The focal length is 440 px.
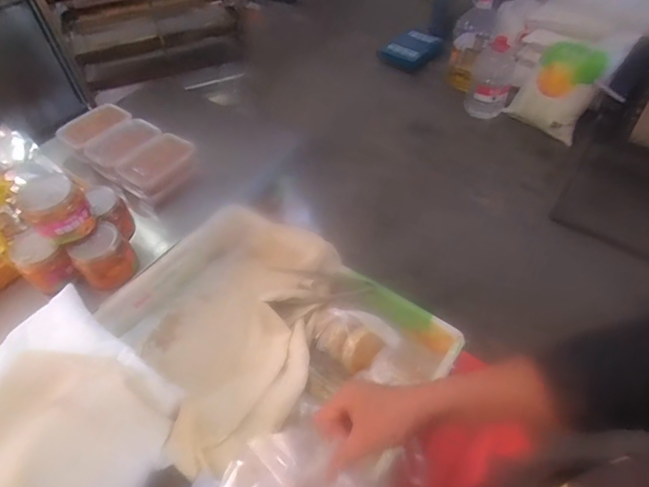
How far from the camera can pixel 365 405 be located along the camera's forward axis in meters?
0.466

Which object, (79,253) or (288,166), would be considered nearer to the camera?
(79,253)

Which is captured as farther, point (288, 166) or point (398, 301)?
point (288, 166)

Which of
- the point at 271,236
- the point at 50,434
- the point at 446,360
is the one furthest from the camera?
the point at 271,236

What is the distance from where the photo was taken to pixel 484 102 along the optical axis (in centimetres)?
258.1

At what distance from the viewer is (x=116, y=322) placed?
889mm

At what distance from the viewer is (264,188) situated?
2.082m

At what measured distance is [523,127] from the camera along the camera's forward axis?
103.06 inches

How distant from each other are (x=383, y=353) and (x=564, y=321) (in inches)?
76.37

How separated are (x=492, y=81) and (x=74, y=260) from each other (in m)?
2.451

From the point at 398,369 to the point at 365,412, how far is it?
303 millimetres

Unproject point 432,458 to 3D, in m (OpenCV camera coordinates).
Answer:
(0.165, 0.329, 0.656)

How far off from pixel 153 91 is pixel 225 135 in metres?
0.420

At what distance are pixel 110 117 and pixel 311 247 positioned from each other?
732 millimetres

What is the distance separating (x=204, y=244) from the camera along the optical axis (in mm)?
1014

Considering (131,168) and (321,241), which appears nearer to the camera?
(321,241)

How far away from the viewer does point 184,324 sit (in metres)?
0.946

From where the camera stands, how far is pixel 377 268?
82.26 inches

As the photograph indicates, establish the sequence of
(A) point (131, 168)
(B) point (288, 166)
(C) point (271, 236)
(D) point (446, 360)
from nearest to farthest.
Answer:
(D) point (446, 360) < (C) point (271, 236) < (A) point (131, 168) < (B) point (288, 166)

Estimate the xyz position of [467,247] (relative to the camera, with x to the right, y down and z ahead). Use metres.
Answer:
(0.711, 0.021, 2.159)

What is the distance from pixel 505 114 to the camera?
260.6cm

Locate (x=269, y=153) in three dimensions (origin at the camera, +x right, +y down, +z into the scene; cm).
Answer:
(-25.8, -42.2, 207.1)

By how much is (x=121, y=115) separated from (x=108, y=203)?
35.6 cm
